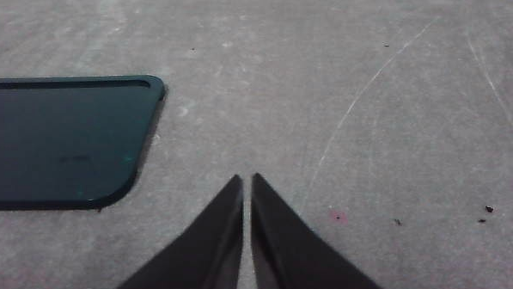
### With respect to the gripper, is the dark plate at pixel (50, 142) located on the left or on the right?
left

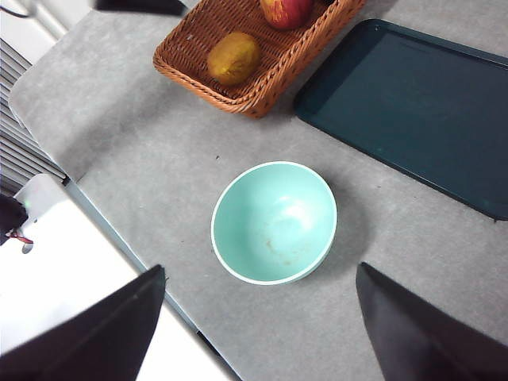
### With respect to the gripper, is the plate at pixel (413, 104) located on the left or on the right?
right

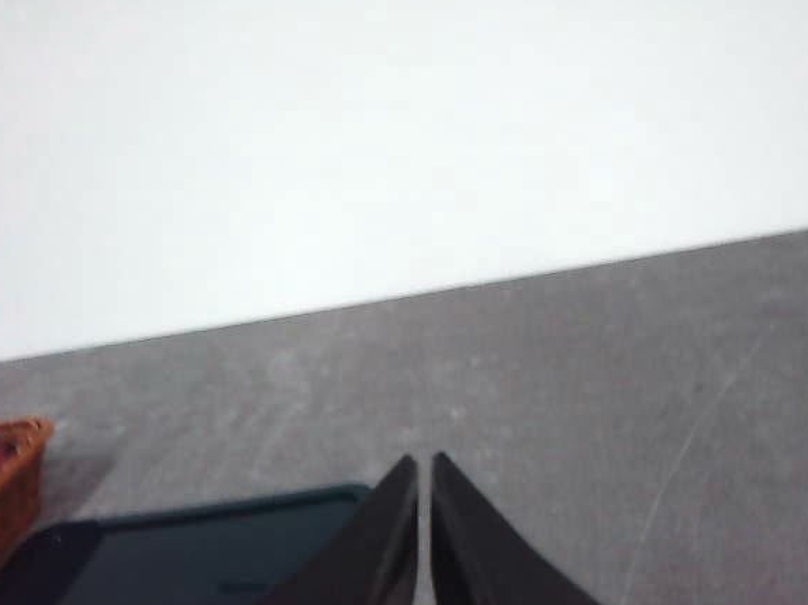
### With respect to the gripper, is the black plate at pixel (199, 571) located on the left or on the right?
left

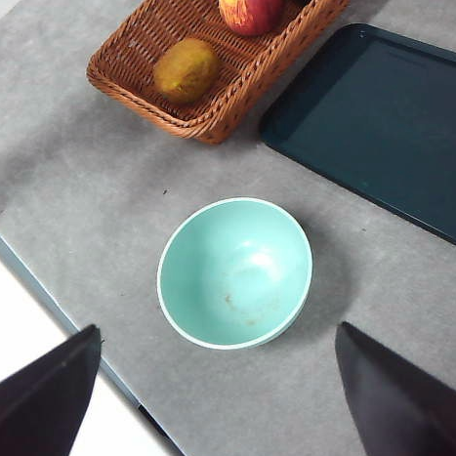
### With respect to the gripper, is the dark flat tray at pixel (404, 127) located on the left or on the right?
right

